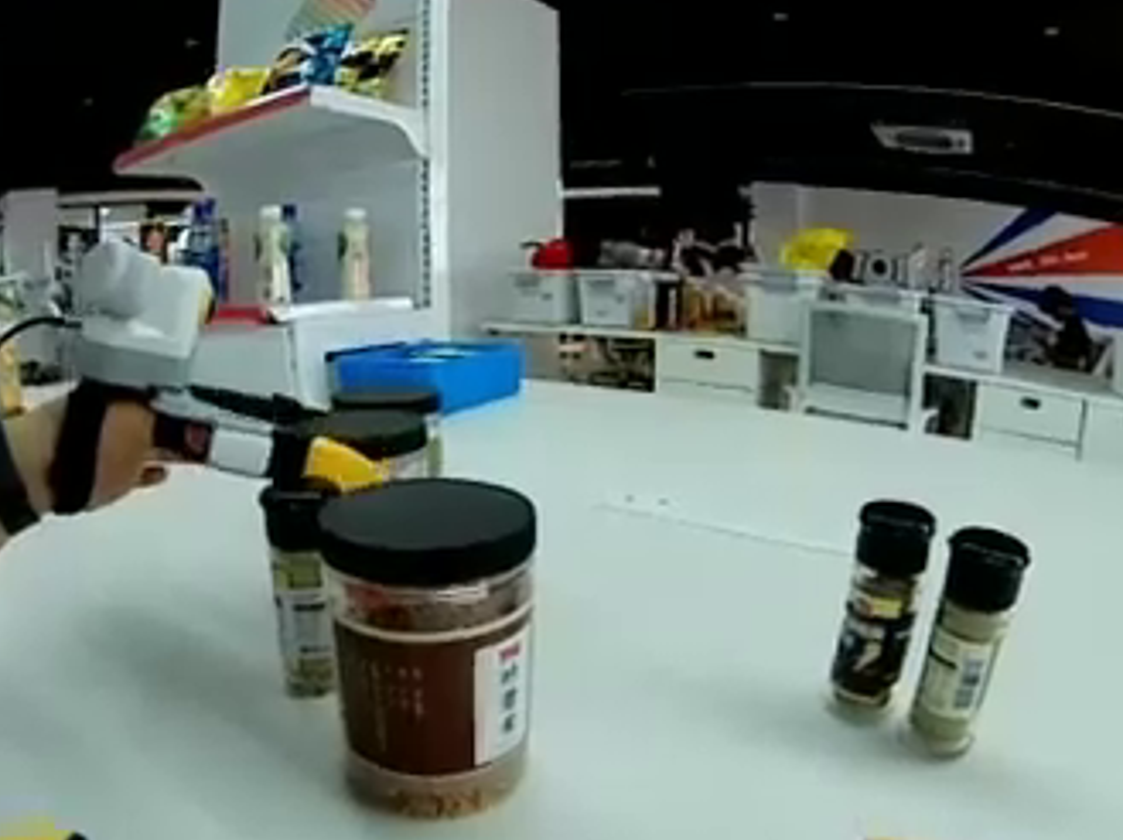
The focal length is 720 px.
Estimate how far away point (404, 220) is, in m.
1.312
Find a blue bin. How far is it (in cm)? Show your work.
Location: (472, 373)
Edge pixels: (336, 377), (520, 377)
Apparent size = 520 − 336 = 184 px
Physical size ≈ 30.9 cm
Distance from the camera = focal length × physical size / apparent size = 720 × 30.9 / 184 = 120.9 cm
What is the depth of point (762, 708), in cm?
34.3
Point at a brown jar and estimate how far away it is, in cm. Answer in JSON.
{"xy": [431, 554], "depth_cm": 24.0}
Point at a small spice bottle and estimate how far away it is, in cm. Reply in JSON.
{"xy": [288, 510], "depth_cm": 33.8}
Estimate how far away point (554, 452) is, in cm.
84.7
